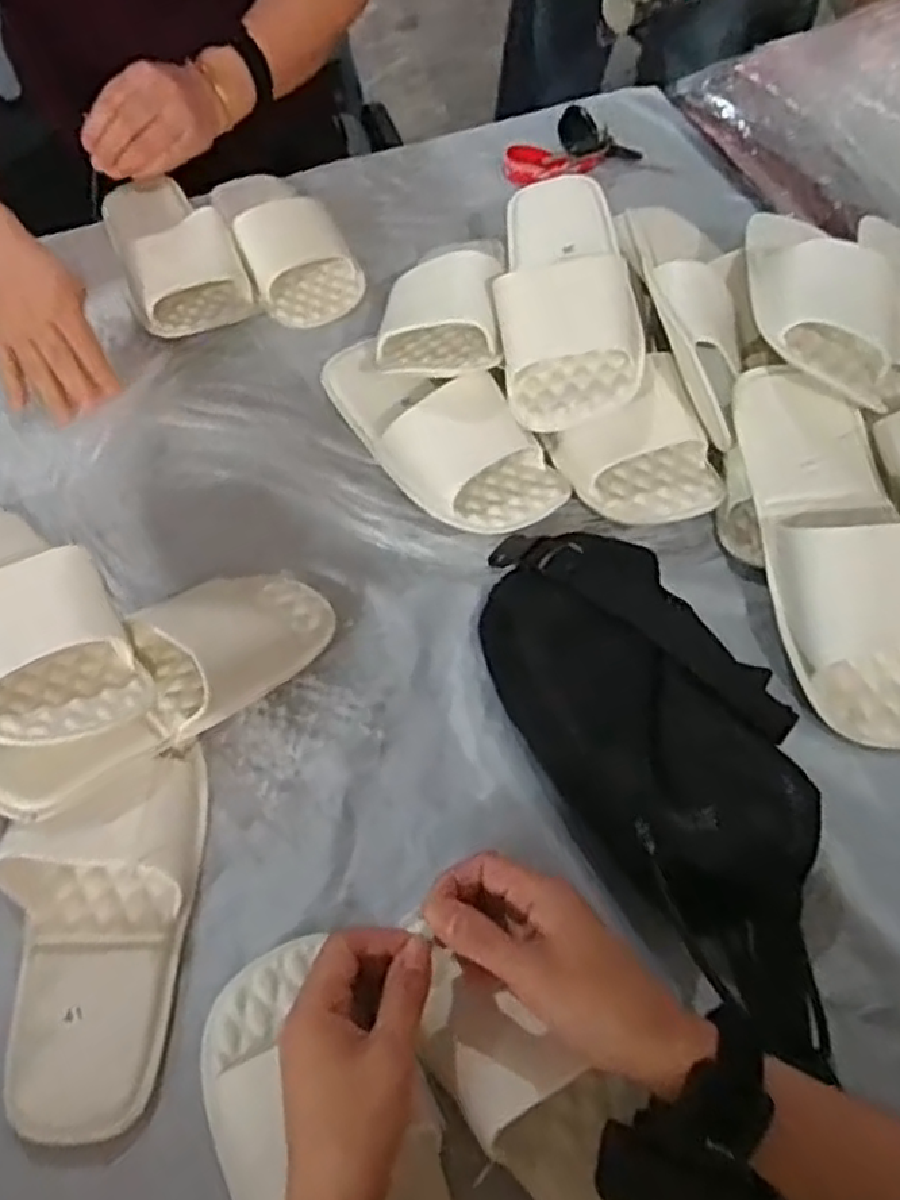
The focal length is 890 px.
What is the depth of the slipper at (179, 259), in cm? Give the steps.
Opposite edges: (150, 182), (204, 333)
Real size parallel to the image plane ≈ 14.0 cm
Size in the image = √((204 - 150)² + (333 - 182)²) = 160 px
Distance = focal length × real size / size in the image = 890 × 14.0 / 160 = 77.9 cm
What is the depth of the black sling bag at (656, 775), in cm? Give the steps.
Opposite edges: (480, 623), (837, 1079)
Real size parallel to the image plane ≈ 34.1 cm
Size in the image = √((837 - 480)² + (1079 - 623)²) = 579 px
Distance = focal length × real size / size in the image = 890 × 34.1 / 579 = 52.4 cm
